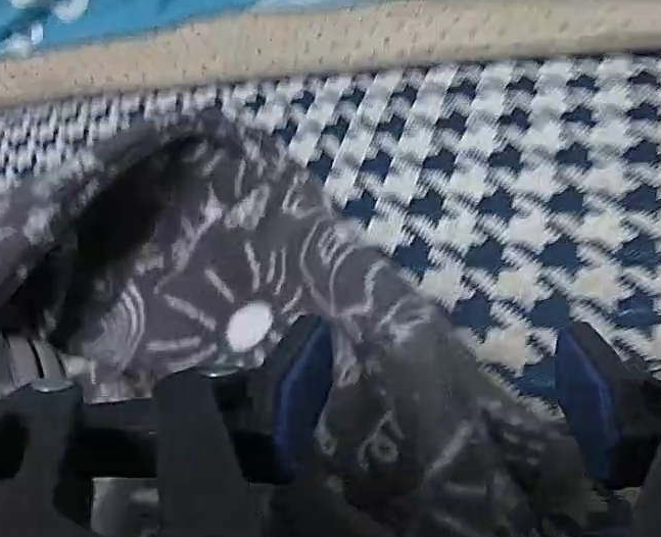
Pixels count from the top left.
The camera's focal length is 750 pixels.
Is the camera more than 0.9 m away from point column 32, row 97? Return a boolean.
False
At what distance from the camera does point column 657, row 355 appear? [m] Reply in plain English.
0.198 m, roughly.
How far away from the viewer does point column 45, row 0 sit? [m] Reply in plain English.
Roughly 0.425 m from the viewpoint.
Taking 0.38 m as the threshold, is point column 640, row 310 beyond it from the camera? Return a boolean.
False
How far away from the viewer does point column 250, row 8 sit? [m] Reply in plain English.
About 0.369 m.
